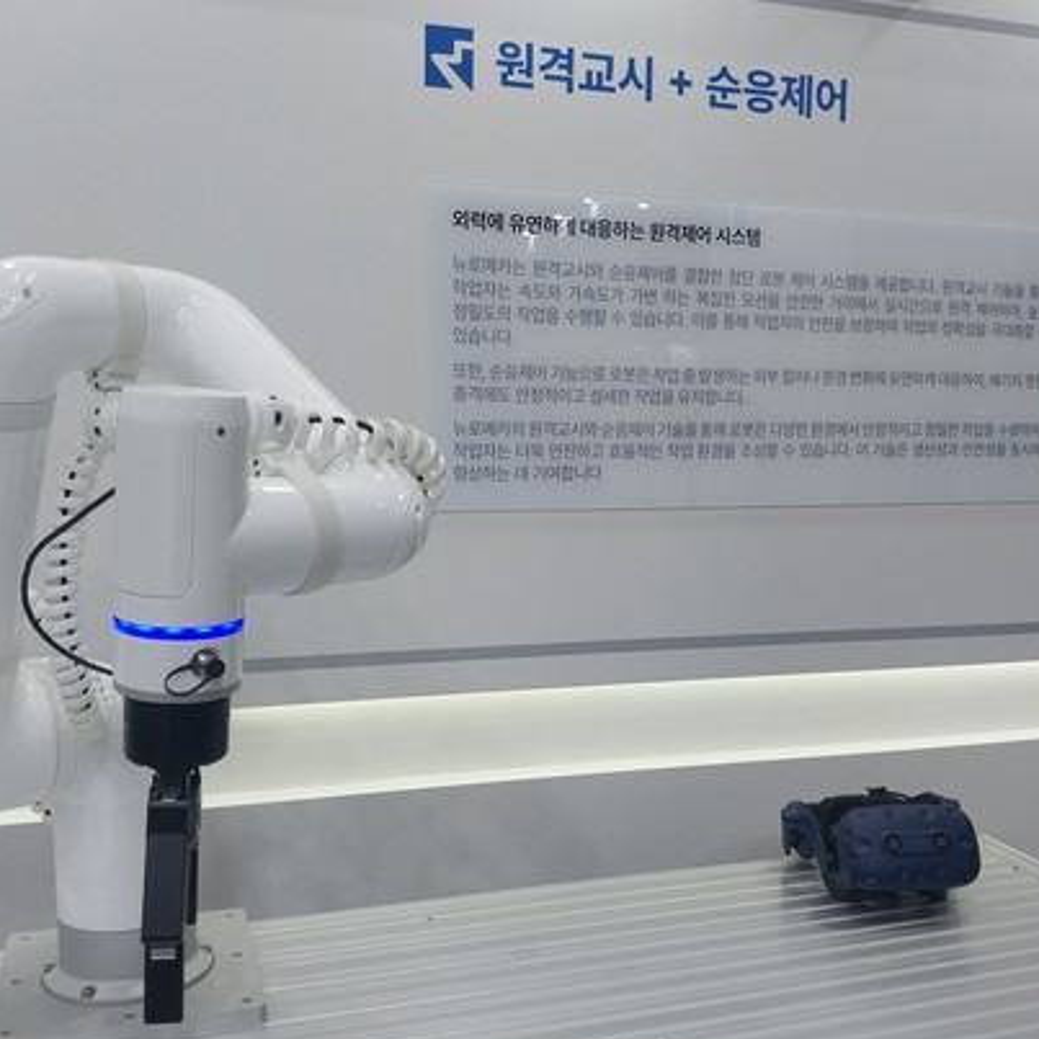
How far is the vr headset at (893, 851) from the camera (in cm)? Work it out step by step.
Edge pixels: (782, 846), (980, 846)
Real span ≈ 28.8 cm
Span in the image = 980 - 782 = 198 px
Focal length ≈ 1160 px
Depth = focal length · real span / span in the image = 1160 · 28.8 / 198 = 168.7 cm
